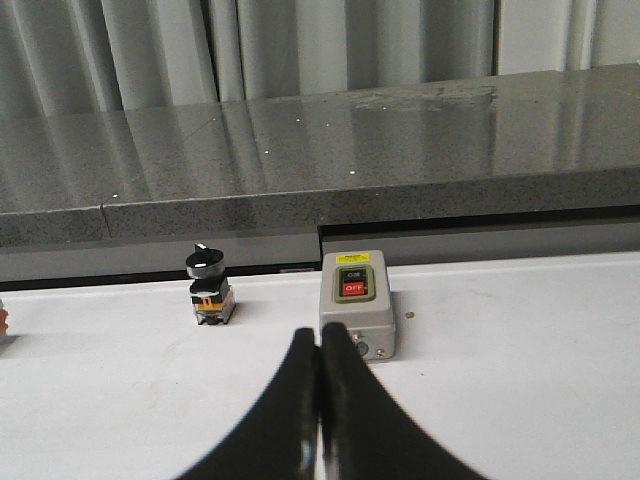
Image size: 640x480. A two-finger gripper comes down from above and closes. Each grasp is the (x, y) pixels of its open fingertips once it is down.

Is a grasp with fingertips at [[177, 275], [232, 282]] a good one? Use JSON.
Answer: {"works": true}

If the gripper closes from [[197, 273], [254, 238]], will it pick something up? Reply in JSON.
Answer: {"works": false, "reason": "finger_hits_object"}

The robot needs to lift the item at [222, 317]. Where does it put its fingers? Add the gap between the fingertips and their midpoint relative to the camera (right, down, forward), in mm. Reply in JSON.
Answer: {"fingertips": [[177, 285], [239, 270]], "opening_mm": 56, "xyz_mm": [-99, 45, 453]}

